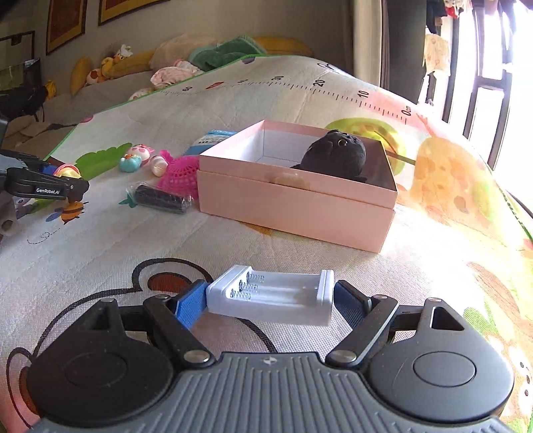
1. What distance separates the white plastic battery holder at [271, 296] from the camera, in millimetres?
Close to 123 mm.
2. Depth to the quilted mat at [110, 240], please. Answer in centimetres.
Roughly 22.3 cm from the viewpoint.
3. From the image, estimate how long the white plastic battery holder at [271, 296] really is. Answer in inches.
I'd put the white plastic battery holder at [271, 296] at 2.4 in.
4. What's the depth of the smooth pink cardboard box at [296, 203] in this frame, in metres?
The depth is 0.228 m.
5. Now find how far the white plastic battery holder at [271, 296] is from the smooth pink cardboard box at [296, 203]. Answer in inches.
Straight line: 4.8 in.
